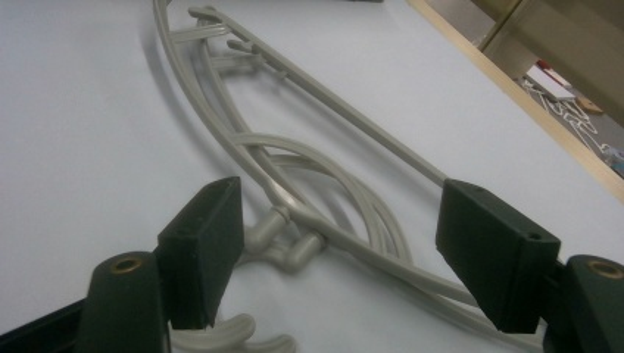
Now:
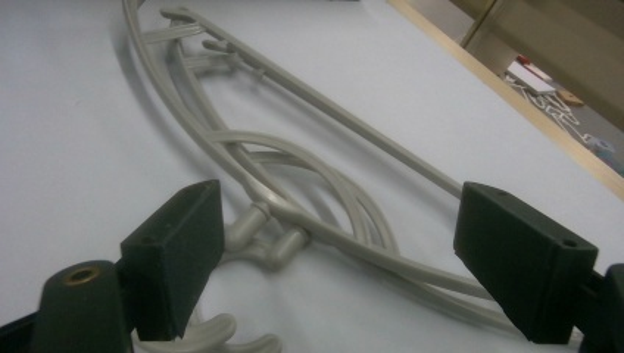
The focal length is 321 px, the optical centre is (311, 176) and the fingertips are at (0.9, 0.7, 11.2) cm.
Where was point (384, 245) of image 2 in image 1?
[398, 254]
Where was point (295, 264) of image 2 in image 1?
[311, 267]
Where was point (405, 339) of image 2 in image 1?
[414, 346]
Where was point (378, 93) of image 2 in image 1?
[396, 98]
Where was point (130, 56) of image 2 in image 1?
[157, 54]
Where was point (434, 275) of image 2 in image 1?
[439, 285]
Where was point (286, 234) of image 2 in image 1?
[303, 238]
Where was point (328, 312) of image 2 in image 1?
[341, 316]
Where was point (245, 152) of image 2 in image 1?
[266, 155]
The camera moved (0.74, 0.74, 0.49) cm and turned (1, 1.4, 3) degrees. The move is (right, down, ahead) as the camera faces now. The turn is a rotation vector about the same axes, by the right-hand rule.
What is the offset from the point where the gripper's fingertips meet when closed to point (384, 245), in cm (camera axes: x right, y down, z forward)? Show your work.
Match in image 1: (398, 254)
Lens distortion: small
Corrected for the turn = (398, 254) rotated by (-1, -1.4, -3) degrees = (394, 255)
Disparity in x = 394 - 384 = 10 px
Pixels from centre = 394 - 311 = 83 px
Depth = (focal length * move right - pixels from centre * move ahead) / disparity = (321 * 0.74 - 83 * 0.49) / 10 = (237.54 - 40.67) / 10 = 196.87 / 10 = 19.7 cm
Right of the camera = (x - centre x) * depth / focal length = (384 - 311) * 19.7 / 321 = 4.5 cm
Down from the camera = (y - centre y) * depth / focal length = (245 - 176) * 19.7 / 321 = 4.2 cm
From the fingertips = (right, down, depth) - fingertips = (4.5, 4.2, 19.7) - (0.9, 0.7, 11.2) = (3.6, 3.5, 8.5) cm
If I closed now, would that point be between the fingertips? no
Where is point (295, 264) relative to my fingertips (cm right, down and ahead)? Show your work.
Match in image 1: (311, 267)
Lens distortion: small
Corrected for the turn = (311, 267) rotated by (-1, -1.4, -3) degrees = (308, 273)
Disparity in x = 308 - 295 = 13 px
Pixels from centre = 308 - 311 = -3 px
Depth = (focal length * move right - pixels from centre * move ahead) / disparity = (321 * 0.74 - (-3) * 0.49) / 13 = (237.54 - (-1.47)) / 13 = 239.01 / 13 = 18.4 cm
Right of the camera = (x - centre x) * depth / focal length = (295 - 311) * 18.4 / 321 = -0.9 cm
Down from the camera = (y - centre y) * depth / focal length = (264 - 176) * 18.4 / 321 = 5.0 cm
From the fingertips = (right, down, depth) - fingertips = (-0.9, 5.0, 18.4) - (0.9, 0.7, 11.2) = (-1.8, 4.3, 7.2) cm
If I closed now, would that point be between the fingertips? no
